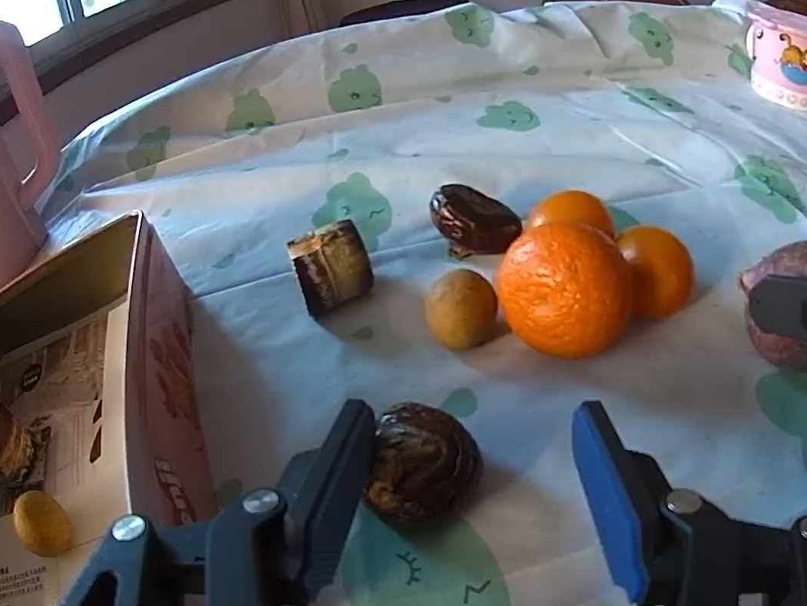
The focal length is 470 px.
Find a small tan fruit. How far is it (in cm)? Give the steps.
Location: (460, 308)
Edges: (460, 268), (460, 351)
Span in pixels = 351 - 268 = 83 px
True span ≈ 2.9 cm
Depth = focal length * true span / span in pixels = 470 * 2.9 / 83 = 16.4 cm
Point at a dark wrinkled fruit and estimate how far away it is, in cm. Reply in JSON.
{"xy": [422, 463], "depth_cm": 11.4}
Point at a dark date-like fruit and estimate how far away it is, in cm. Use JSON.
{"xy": [474, 228], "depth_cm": 19.0}
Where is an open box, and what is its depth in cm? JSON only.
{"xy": [142, 352], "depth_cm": 12.8}
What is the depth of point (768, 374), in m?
0.145
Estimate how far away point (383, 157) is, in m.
0.287
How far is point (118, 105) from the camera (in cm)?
101.9
